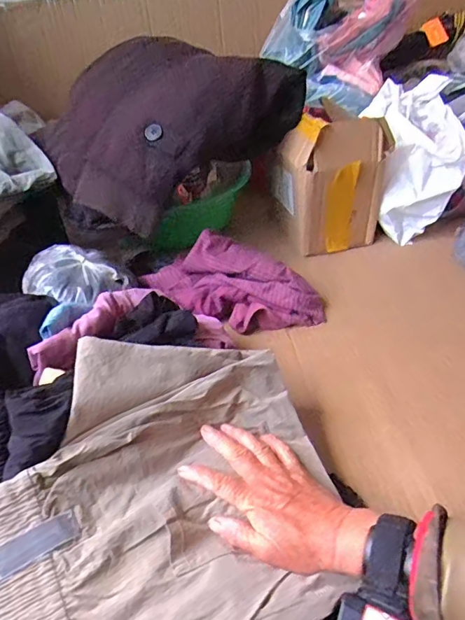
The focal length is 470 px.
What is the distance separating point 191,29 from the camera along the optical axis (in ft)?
3.920

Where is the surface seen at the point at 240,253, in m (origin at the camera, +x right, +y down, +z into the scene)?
(0.012, -0.087, 0.726)

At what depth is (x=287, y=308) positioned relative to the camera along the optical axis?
0.687 meters

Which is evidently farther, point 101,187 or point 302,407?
point 101,187

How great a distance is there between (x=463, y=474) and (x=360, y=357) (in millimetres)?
200

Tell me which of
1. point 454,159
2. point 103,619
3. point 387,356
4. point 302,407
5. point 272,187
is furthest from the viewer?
point 272,187

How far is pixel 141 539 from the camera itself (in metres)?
0.366

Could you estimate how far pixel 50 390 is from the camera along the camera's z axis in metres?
0.402

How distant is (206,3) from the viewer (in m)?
1.184

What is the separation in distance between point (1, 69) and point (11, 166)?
605 mm

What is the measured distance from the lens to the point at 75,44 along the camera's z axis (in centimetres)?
117.8

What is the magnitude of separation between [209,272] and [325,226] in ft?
0.804

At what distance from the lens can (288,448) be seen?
454 millimetres

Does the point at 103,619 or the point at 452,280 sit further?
the point at 452,280

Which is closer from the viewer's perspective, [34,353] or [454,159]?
[34,353]

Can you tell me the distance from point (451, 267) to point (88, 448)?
2.152ft

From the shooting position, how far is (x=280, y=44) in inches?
39.96

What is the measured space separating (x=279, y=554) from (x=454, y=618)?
124 mm

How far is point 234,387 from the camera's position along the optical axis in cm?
47.6

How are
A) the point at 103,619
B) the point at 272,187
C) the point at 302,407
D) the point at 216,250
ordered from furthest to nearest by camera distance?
the point at 272,187 > the point at 216,250 > the point at 302,407 > the point at 103,619

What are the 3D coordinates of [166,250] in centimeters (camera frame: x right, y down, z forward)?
(-11.3, -10.1, 80.2)

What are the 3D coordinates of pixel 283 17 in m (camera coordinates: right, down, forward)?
(0.110, -0.625, 1.005)

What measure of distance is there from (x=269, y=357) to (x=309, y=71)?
2.512 feet
